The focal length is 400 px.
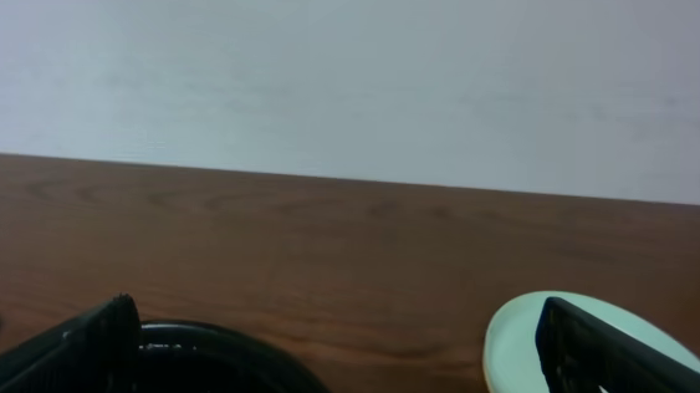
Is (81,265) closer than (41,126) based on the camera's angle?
Yes

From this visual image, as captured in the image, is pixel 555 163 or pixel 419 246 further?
pixel 555 163

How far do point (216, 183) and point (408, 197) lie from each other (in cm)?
30.0

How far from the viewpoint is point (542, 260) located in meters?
0.513

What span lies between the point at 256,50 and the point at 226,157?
180 mm

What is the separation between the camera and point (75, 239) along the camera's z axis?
0.492 meters

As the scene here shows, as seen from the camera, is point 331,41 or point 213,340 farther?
point 331,41

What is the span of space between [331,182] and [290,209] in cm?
10.2

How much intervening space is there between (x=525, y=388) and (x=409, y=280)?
156mm

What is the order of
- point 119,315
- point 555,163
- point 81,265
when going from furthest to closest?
point 555,163, point 81,265, point 119,315

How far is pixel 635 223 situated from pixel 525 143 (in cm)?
19.2

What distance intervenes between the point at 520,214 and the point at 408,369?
33.3 cm

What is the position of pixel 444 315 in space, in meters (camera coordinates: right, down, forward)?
(0.097, 0.123, 0.425)

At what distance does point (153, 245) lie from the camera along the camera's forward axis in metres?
0.491

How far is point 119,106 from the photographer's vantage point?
617mm

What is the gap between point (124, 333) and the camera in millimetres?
89

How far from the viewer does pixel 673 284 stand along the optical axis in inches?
19.22

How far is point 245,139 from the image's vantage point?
629 mm

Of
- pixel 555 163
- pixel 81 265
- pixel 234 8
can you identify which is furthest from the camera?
pixel 555 163

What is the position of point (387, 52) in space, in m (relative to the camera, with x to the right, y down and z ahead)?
(0.051, -0.200, 0.558)

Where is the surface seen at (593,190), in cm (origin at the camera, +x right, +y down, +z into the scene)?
(38.6, -0.9, 65.3)

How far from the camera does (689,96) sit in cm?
57.0

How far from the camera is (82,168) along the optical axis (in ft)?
2.128
